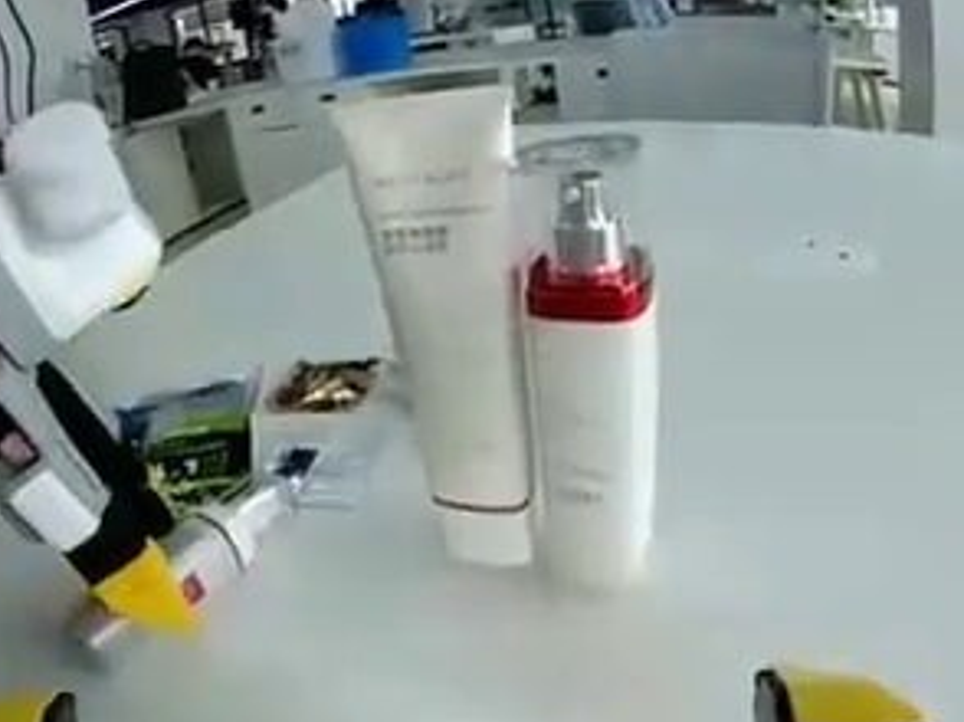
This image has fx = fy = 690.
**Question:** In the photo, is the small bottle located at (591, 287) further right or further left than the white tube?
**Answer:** right

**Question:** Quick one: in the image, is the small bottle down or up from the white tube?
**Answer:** down

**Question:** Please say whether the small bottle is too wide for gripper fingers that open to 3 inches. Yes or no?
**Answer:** no

